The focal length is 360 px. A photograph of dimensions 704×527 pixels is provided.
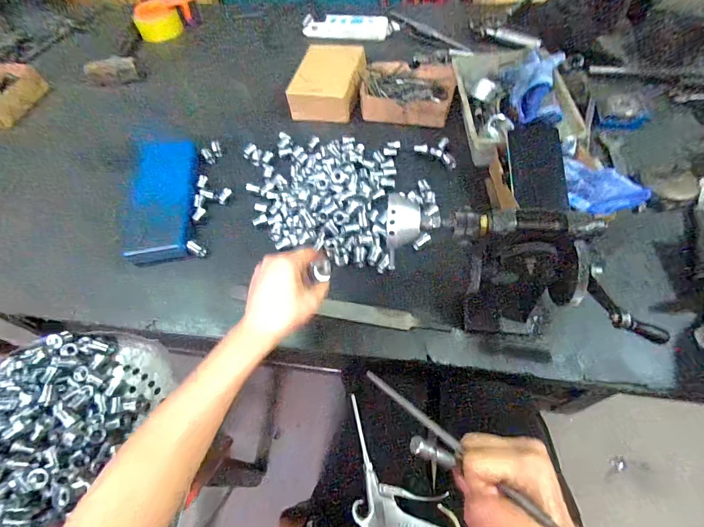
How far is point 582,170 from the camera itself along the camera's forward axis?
535 mm

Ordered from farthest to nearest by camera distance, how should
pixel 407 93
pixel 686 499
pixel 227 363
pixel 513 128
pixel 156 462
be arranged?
pixel 686 499 > pixel 407 93 > pixel 513 128 > pixel 227 363 > pixel 156 462

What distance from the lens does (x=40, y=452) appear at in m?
0.42

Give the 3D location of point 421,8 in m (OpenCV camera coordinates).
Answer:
(0.280, -1.026, 1.433)

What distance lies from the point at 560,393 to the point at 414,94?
569 mm

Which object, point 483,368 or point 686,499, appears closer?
point 483,368

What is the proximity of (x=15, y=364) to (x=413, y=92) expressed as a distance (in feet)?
2.53

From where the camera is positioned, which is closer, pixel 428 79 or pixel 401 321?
pixel 401 321

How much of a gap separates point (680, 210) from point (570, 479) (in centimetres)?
75.3

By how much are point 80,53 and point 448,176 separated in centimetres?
125.0

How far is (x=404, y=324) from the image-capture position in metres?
0.46

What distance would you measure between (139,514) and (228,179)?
1.632ft

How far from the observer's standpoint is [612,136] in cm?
62.2

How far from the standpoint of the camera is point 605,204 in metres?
0.49

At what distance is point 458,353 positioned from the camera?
44.6cm

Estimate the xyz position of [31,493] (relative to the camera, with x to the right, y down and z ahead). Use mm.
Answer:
(-349, 251, 387)

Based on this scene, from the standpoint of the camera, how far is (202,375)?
0.31 m

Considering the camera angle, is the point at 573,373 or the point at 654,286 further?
the point at 654,286

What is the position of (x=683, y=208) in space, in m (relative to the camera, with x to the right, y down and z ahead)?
(0.488, -0.082, 0.525)

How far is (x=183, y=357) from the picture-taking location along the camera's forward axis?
49.0 cm

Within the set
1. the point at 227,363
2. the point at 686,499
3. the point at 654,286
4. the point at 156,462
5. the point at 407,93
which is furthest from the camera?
the point at 686,499

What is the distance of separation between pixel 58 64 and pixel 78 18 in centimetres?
17.3

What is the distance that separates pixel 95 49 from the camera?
3.748ft
